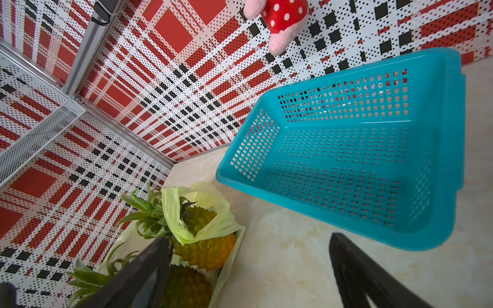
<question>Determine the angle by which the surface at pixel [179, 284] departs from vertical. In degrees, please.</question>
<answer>8</answer>
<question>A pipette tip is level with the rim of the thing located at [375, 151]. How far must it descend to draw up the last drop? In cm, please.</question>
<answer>10.3</answer>
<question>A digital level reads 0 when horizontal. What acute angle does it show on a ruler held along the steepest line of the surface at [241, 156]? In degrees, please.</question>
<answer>78</answer>
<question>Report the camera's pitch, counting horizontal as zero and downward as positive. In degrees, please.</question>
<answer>35</answer>
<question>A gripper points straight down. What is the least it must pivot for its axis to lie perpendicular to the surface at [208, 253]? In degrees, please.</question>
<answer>85</answer>
